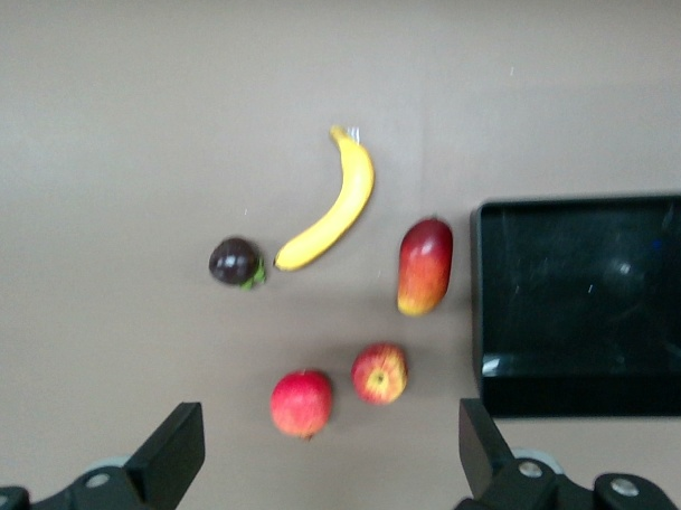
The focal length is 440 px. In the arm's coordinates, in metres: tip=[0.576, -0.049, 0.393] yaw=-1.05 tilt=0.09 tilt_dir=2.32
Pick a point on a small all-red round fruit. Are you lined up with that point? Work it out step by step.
Small all-red round fruit: at (302, 398)
Going straight down, the gripper lands at: (379, 261)
Gap right in the image ≈ -0.092 m
Gap up in the image ≈ -0.157 m
Image right, in the arm's axes = (cos(yaw), sin(yaw)) = (cos(-1.05), sin(-1.05)) = (0.498, -0.867)
Image up, in the arm's axes = (-sin(yaw), cos(yaw)) = (0.867, 0.498)
Move = gap right * image right + gap up * image up = -0.092 * (0.498, -0.867) + (-0.157) * (0.867, 0.498) = (-0.182, 0.002) m
Target = tip + move = (0.576, -0.049) + (-0.182, 0.002) = (0.394, -0.047) m
Length of the move = sqrt((-0.182)^2 + 0.002^2) = 0.182 m
Lined up (within 0.02 m)? 0.182 >= 0.02, so no
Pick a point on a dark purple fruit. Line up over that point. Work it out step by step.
Dark purple fruit: at (237, 261)
Going straight down, the gripper lands at: (379, 261)
Gap right in the image ≈ -0.167 m
Gap up in the image ≈ 0.010 m
Image right, in the arm's axes = (cos(yaw), sin(yaw)) = (cos(-1.05), sin(-1.05)) = (0.498, -0.867)
Image up, in the arm's axes = (-sin(yaw), cos(yaw)) = (0.867, 0.498)
Move = gap right * image right + gap up * image up = -0.167 * (0.498, -0.867) + 0.010 * (0.867, 0.498) = (-0.074, 0.150) m
Target = tip + move = (0.576, -0.049) + (-0.074, 0.150) = (0.502, 0.101) m
Length of the move = sqrt((-0.074)^2 + 0.150^2) = 0.167 m
Lined up already (within 0.02 m)? 0.167 >= 0.02, so no
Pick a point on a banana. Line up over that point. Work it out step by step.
Banana: at (304, 247)
Going straight down, the gripper lands at: (379, 261)
Gap right in the image ≈ -0.089 m
Gap up in the image ≈ 0.023 m
Image right, in the arm's axes = (cos(yaw), sin(yaw)) = (cos(-1.05), sin(-1.05)) = (0.498, -0.867)
Image up, in the arm's axes = (-sin(yaw), cos(yaw)) = (0.867, 0.498)
Move = gap right * image right + gap up * image up = -0.089 * (0.498, -0.867) + 0.023 * (0.867, 0.498) = (-0.024, 0.089) m
Target = tip + move = (0.576, -0.049) + (-0.024, 0.089) = (0.552, 0.040) m
Length of the move = sqrt((-0.024)^2 + 0.089^2) = 0.092 m
Lined up already (within 0.02 m)? 0.092 >= 0.02, so no
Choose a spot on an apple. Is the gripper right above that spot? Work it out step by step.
Apple: at (378, 372)
Going straight down, the gripper lands at: (379, 261)
Gap right in the image ≈ -0.001 m
Gap up in the image ≈ -0.124 m
Image right, in the arm's axes = (cos(yaw), sin(yaw)) = (cos(-1.05), sin(-1.05)) = (0.498, -0.867)
Image up, in the arm's axes = (-sin(yaw), cos(yaw)) = (0.867, 0.498)
Move = gap right * image right + gap up * image up = -0.001 * (0.498, -0.867) + (-0.124) * (0.867, 0.498) = (-0.108, -0.061) m
Target = tip + move = (0.576, -0.049) + (-0.108, -0.061) = (0.468, -0.110) m
Length of the move = sqrt((-0.108)^2 + (-0.061)^2) = 0.124 m
Lined up (within 0.02 m)? 0.124 >= 0.02, so no
